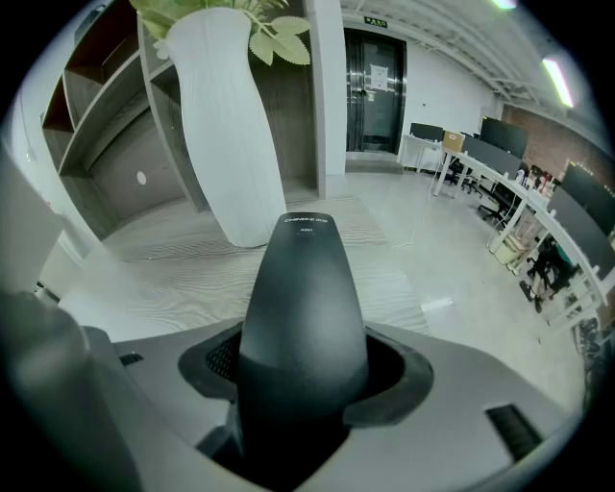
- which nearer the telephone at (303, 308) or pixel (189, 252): telephone at (303, 308)
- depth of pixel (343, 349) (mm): 65
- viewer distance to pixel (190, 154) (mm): 100
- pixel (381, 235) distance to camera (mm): 174
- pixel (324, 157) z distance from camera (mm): 200
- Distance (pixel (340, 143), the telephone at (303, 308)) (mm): 364
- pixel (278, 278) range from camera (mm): 93
